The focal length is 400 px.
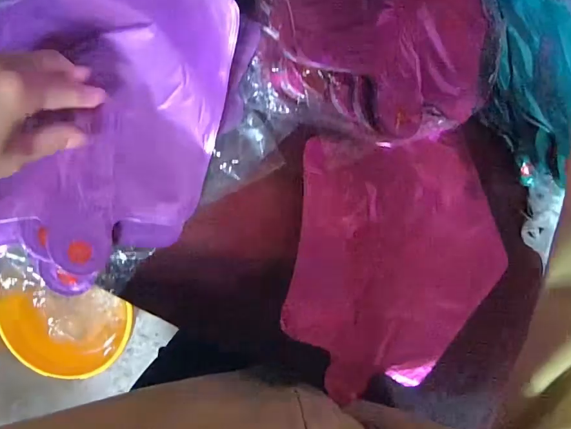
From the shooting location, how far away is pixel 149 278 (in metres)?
0.304

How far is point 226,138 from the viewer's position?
299 mm

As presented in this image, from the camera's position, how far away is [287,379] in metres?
0.319

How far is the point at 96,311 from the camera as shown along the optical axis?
0.692 metres

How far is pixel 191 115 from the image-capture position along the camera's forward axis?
0.261 metres

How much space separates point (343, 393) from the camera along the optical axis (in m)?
0.329

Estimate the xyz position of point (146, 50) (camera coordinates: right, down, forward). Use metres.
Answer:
(-0.096, -0.118, 0.252)

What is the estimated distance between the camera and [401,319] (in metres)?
0.340

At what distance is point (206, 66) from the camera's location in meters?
0.245

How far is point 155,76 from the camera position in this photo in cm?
25.5

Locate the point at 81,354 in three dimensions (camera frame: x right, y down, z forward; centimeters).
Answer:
(-36.7, 27.1, 63.6)
